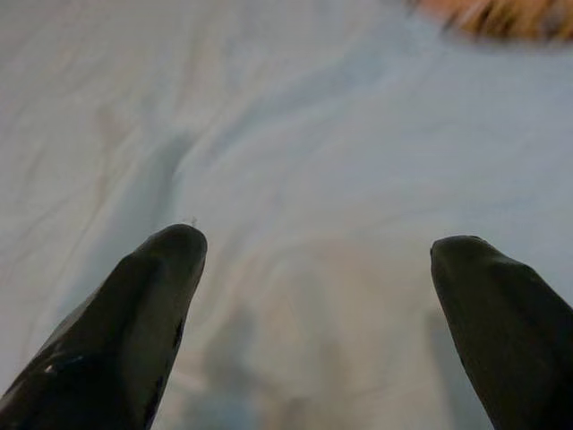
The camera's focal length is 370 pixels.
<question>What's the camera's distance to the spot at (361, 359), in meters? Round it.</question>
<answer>approximately 0.14 meters</answer>
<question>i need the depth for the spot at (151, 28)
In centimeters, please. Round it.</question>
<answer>approximately 50 centimeters</answer>
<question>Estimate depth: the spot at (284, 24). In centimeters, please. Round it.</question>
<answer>approximately 44 centimeters</answer>
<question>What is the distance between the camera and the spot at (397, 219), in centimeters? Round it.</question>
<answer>approximately 19 centimeters</answer>
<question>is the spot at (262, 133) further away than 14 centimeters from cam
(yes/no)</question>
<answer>yes</answer>
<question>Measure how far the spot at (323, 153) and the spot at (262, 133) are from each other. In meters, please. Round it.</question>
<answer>approximately 0.05 meters</answer>
